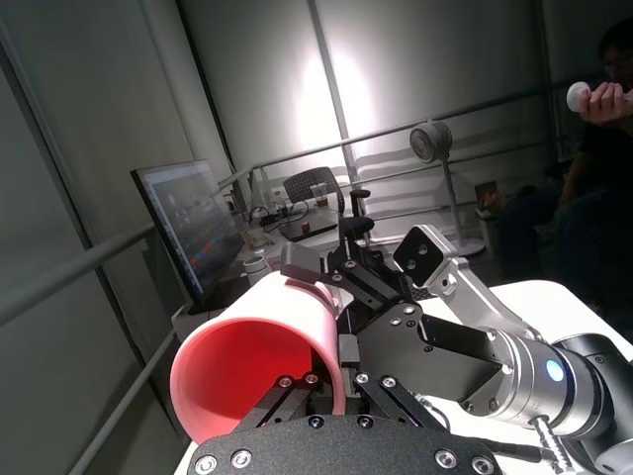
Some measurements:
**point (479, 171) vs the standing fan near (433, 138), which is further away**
Point (479, 171).

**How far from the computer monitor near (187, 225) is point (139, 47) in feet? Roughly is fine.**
~5 feet.

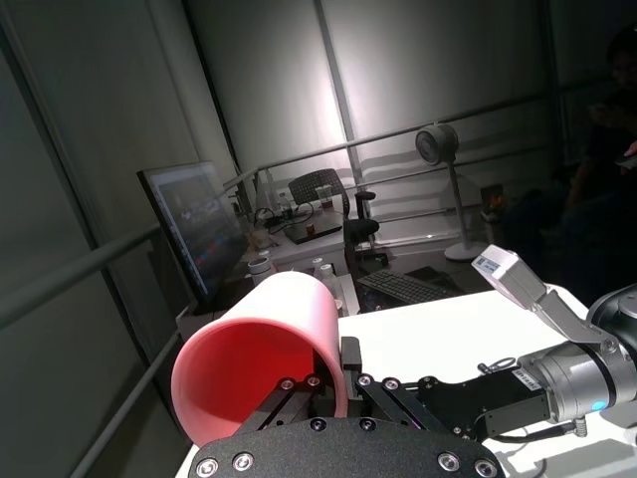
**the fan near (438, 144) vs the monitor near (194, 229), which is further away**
The fan.

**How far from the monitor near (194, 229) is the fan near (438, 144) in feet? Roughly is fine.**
~7 feet.

